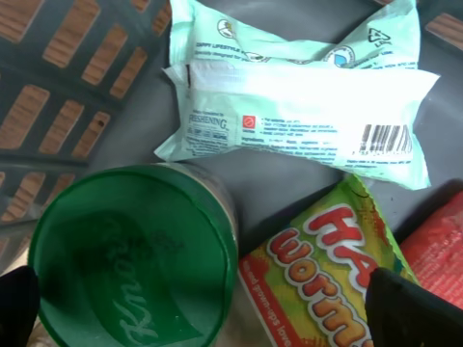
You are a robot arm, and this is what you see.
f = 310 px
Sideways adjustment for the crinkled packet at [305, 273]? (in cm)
Roughly 4.3 centimeters right.
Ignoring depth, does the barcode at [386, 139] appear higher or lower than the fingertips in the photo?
The barcode at [386, 139] is higher in the photo.
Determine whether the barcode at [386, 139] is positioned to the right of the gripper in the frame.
yes
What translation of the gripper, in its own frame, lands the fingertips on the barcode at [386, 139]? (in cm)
It's 7.3 centimeters right, 3.2 centimeters up and 4.3 centimeters forward.
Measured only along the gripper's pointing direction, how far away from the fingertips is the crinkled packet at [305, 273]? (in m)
0.024 meters in the pointing direction.
